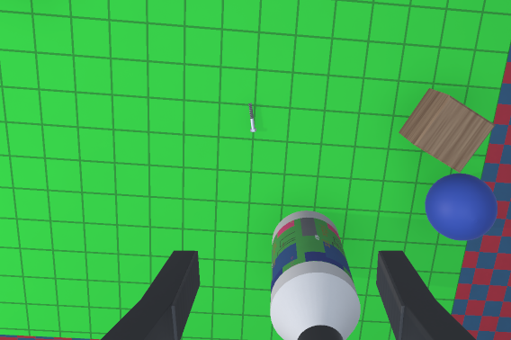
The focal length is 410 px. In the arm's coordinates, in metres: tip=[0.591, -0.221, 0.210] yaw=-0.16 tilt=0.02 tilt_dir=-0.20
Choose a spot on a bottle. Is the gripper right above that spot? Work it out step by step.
Bottle: at (312, 290)
Where the gripper would land: (281, 129)
Gap right in the picture ~ 0.018 m
Gap up in the picture ~ -0.083 m
Picture right, in the arm's axes = (cos(yaw), sin(yaw)) = (cos(-0.16), sin(-0.16)) = (0.987, -0.159)
Picture up, in the arm's axes = (-sin(yaw), cos(yaw)) = (0.159, 0.987)
Move = gap right * picture right + gap up * picture up = 0.018 * (0.987, -0.159) + (-0.083) * (0.159, 0.987) = (0.005, -0.085) m
New position = tip + move = (0.591, -0.221) + (0.005, -0.085) = (0.596, -0.306) m
Distance to move = sqrt(0.005**2 + (-0.085)**2) = 0.085 m
Lined up (within 0.02 m)? 0.085 >= 0.02, so no
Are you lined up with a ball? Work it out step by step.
Ball: at (461, 207)
Where the gripper would land: (281, 129)
Gap right in the picture ~ 0.140 m
Gap up in the picture ~ -0.051 m
Picture right, in the arm's axes = (cos(yaw), sin(yaw)) = (cos(-0.16), sin(-0.16)) = (0.987, -0.159)
Picture up, in the arm's axes = (-sin(yaw), cos(yaw)) = (0.159, 0.987)
Move = gap right * picture right + gap up * picture up = 0.140 * (0.987, -0.159) + (-0.051) * (0.159, 0.987) = (0.130, -0.073) m
New position = tip + move = (0.591, -0.221) + (0.130, -0.073) = (0.721, -0.294) m
Distance to move = sqrt(0.130**2 + (-0.073)**2) = 0.149 m
Lined up (within 0.02 m)? 0.149 >= 0.02, so no
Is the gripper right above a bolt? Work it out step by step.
Bolt: at (252, 119)
Where the gripper would land: (281, 129)
Gap right in the picture ~ -0.025 m
Gap up in the picture ~ 0.010 m
Picture right, in the arm's axes = (cos(yaw), sin(yaw)) = (cos(-0.16), sin(-0.16)) = (0.987, -0.159)
Picture up, in the arm's axes = (-sin(yaw), cos(yaw)) = (0.159, 0.987)
Move = gap right * picture right + gap up * picture up = -0.025 * (0.987, -0.159) + 0.010 * (0.159, 0.987) = (-0.023, 0.014) m
New position = tip + move = (0.591, -0.221) + (-0.023, 0.014) = (0.568, -0.207) m
Distance to move = sqrt((-0.023)**2 + 0.014**2) = 0.027 m
Lined up (within 0.02 m)? 0.027 >= 0.02, so no
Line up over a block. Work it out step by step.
Block: at (446, 129)
Where the gripper would land: (281, 129)
Gap right in the picture ~ 0.125 m
Gap up in the picture ~ 0.010 m
Picture right, in the arm's axes = (cos(yaw), sin(yaw)) = (cos(-0.16), sin(-0.16)) = (0.987, -0.159)
Picture up, in the arm's axes = (-sin(yaw), cos(yaw)) = (0.159, 0.987)
Move = gap right * picture right + gap up * picture up = 0.125 * (0.987, -0.159) + 0.010 * (0.159, 0.987) = (0.125, -0.010) m
New position = tip + move = (0.591, -0.221) + (0.125, -0.010) = (0.716, -0.231) m
Distance to move = sqrt(0.125**2 + (-0.010)**2) = 0.125 m
Lined up already (within 0.02 m)? 0.125 >= 0.02, so no
